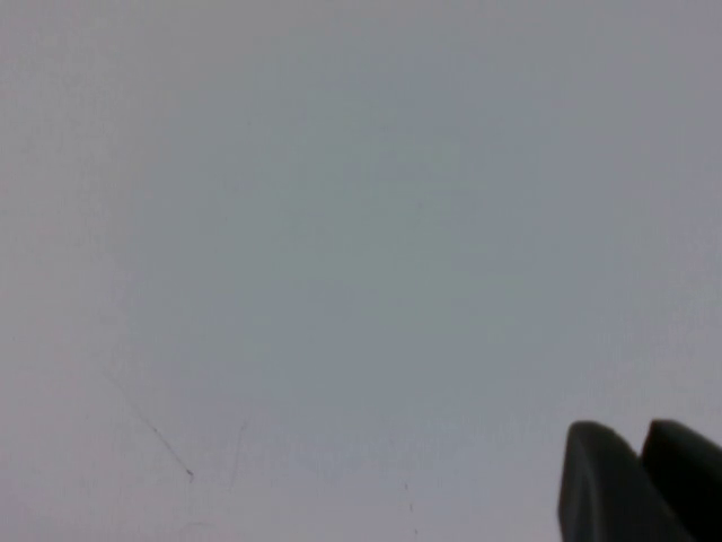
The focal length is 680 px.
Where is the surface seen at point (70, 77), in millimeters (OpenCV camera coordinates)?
(-145, -104, 354)

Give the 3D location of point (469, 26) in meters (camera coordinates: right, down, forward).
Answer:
(0.054, -0.118, 0.320)

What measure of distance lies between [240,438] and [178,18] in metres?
0.220

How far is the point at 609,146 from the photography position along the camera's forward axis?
0.315m

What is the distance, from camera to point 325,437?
0.361 m

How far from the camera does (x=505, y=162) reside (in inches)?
12.73

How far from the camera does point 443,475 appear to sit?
0.351m

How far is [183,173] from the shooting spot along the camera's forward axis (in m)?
0.352

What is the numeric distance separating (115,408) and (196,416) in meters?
0.047

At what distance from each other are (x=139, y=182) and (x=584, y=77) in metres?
0.225

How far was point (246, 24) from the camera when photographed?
1.104 ft

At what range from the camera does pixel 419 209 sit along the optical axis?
333 mm

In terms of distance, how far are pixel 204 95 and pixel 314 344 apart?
0.454ft

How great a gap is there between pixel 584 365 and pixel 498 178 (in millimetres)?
99

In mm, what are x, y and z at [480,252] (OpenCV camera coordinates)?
(61, -13, 330)

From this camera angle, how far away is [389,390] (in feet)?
1.147

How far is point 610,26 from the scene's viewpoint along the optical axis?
309mm

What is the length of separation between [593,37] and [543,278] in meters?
0.111
